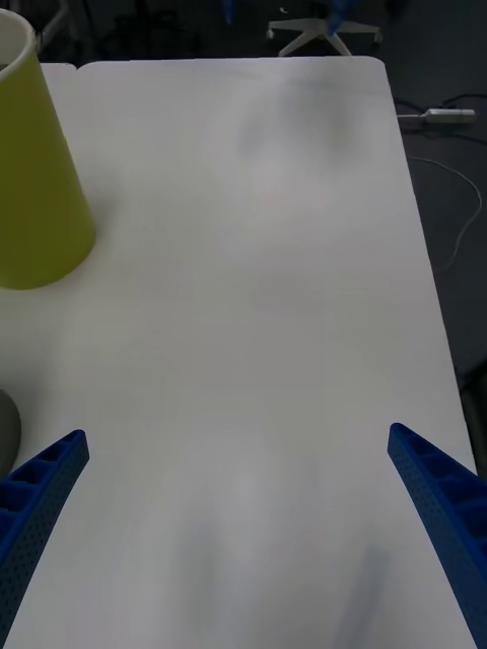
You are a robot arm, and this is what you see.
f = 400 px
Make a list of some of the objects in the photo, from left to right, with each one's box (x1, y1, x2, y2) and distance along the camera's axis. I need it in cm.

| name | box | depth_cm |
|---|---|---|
| yellow-green cup | [0, 10, 95, 289] | 43.6 |
| white office chair base | [268, 18, 381, 57] | 220.5 |
| white cable | [408, 156, 483, 273] | 154.5 |

